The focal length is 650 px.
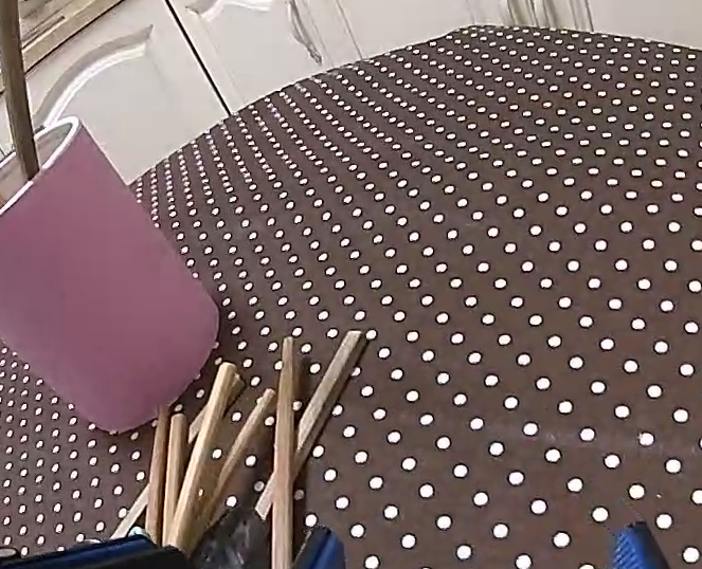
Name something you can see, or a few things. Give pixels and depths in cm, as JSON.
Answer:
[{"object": "round table", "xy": [687, 313], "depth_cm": 19.1}]

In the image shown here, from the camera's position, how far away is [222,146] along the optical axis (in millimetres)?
443

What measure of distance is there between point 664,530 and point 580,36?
31.4cm

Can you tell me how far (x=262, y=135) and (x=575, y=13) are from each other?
1.439 feet

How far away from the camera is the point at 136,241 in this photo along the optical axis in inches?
9.62

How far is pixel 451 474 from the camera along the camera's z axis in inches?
7.36

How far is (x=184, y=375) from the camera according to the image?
267mm

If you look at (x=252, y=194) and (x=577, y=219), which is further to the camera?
(x=252, y=194)

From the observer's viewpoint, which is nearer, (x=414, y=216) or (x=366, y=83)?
(x=414, y=216)

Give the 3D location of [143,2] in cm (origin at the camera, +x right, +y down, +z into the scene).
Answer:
(-43.0, -56.4, 117.1)

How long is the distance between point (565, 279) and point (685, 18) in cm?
51.2

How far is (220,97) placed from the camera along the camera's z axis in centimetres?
135.0

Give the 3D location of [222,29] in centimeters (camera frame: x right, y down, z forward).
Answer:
(-25.5, -48.2, 115.2)

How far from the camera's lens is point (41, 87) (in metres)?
1.085

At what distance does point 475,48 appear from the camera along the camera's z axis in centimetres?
40.0

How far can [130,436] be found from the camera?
266 millimetres

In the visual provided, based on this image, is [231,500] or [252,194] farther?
[252,194]

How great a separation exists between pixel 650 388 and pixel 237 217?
0.802 ft
